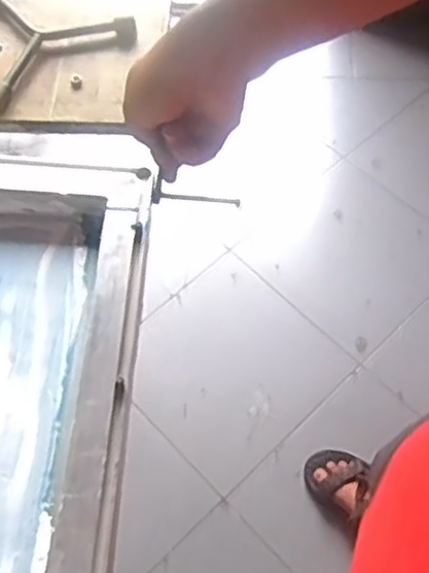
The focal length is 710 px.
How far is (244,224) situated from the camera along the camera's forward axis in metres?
1.689

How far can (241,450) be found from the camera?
1423 millimetres

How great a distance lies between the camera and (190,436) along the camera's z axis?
1429 mm

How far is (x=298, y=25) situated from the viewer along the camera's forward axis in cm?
43.3

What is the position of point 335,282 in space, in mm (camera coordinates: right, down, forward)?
(276, -9, 1611)

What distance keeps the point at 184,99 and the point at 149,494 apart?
3.433 ft

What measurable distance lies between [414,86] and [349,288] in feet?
1.791

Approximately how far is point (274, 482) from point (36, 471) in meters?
0.966

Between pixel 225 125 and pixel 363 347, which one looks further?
pixel 363 347

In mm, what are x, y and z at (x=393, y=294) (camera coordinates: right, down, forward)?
(403, 17, 1593)

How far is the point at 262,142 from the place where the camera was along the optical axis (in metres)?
1.741

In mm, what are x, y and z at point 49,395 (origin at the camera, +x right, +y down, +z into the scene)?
(-117, 77, 517)

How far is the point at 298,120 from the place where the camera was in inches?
68.85

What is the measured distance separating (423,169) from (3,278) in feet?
4.319

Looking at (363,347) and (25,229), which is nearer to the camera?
(25,229)

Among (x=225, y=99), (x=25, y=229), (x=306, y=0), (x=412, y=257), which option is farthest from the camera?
(x=412, y=257)

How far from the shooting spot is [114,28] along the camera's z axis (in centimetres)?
70.0

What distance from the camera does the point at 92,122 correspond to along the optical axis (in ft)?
2.146

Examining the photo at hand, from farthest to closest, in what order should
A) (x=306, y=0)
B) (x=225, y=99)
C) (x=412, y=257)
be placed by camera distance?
1. (x=412, y=257)
2. (x=225, y=99)
3. (x=306, y=0)

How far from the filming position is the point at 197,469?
1.405 meters

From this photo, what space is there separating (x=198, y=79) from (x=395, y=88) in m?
1.385

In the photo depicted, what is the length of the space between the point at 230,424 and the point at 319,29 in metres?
1.108

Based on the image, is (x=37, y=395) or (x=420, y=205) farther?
(x=420, y=205)
